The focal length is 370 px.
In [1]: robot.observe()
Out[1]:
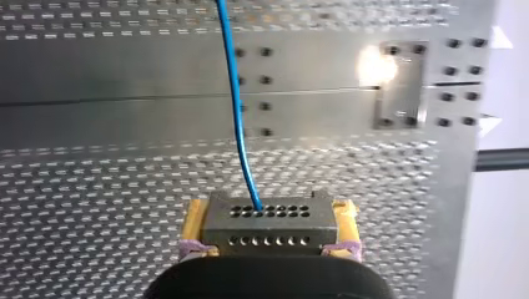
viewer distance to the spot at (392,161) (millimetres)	459
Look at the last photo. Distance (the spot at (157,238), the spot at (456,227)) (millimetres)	381
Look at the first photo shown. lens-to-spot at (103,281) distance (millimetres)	480
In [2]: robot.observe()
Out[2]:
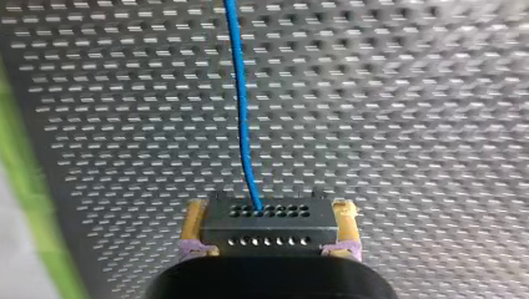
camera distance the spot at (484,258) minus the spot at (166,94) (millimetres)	61
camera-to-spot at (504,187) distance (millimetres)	336
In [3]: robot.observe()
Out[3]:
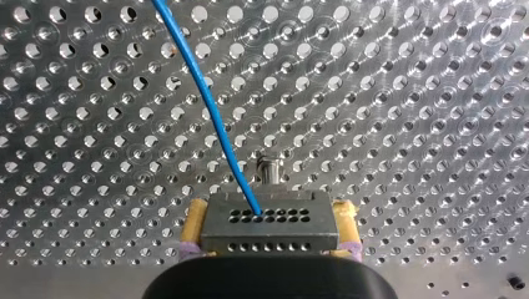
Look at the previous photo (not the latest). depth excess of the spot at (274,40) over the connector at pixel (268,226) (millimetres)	175
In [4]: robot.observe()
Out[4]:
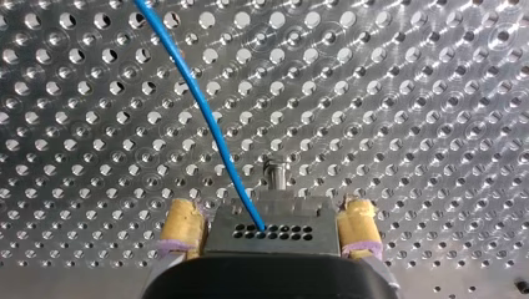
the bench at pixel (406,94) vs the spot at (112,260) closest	bench at pixel (406,94)
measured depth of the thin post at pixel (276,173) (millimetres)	253
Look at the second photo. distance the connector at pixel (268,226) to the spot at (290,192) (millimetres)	257
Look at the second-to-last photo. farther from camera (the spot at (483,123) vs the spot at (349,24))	spot at (483,123)
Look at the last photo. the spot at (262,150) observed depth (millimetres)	254
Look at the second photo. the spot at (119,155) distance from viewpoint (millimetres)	367
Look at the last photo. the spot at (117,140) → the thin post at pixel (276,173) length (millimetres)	108
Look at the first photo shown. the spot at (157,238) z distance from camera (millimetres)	469
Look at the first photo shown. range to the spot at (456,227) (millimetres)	487
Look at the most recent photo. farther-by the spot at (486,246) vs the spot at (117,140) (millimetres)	45
